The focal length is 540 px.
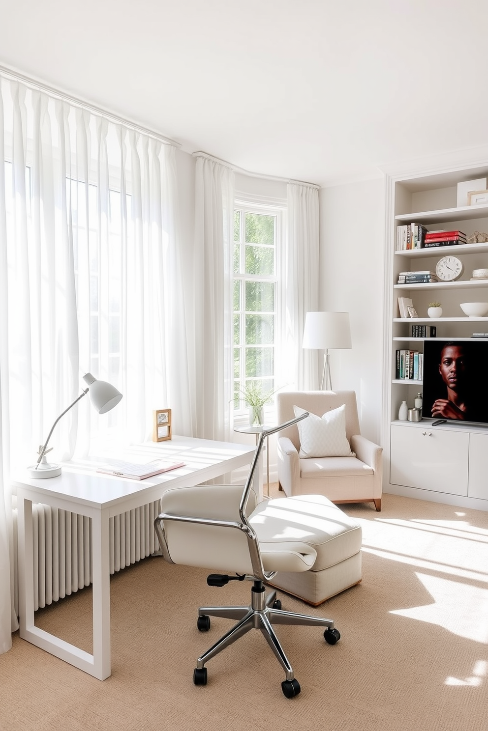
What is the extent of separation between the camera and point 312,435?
13.5 feet

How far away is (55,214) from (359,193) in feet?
9.50

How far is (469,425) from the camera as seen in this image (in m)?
4.20

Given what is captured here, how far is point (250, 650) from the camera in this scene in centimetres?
227

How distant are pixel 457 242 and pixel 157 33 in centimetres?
274

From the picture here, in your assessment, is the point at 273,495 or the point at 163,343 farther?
the point at 273,495

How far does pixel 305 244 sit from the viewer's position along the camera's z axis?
15.8 ft

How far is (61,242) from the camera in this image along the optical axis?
9.16 feet

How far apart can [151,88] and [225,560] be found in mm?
2426

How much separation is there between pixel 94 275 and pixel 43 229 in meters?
0.42

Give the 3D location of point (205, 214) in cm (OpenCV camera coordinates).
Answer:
(-28, -109, 387)

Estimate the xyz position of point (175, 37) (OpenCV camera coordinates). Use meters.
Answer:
(-0.31, -1.46, 2.39)

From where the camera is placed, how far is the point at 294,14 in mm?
2221

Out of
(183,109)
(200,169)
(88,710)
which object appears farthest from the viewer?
(200,169)

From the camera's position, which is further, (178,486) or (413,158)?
(413,158)

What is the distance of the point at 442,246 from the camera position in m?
4.15

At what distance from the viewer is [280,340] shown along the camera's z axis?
4832mm

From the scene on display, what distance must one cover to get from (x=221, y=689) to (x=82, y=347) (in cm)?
182

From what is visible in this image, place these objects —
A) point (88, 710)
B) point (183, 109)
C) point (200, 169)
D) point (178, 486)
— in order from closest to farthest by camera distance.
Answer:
point (88, 710) < point (178, 486) < point (183, 109) < point (200, 169)

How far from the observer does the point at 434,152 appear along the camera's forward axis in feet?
13.2

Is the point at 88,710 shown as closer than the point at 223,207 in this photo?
Yes

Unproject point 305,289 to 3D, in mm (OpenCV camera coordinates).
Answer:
(554, -691, 4848)

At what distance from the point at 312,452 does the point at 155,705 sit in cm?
238
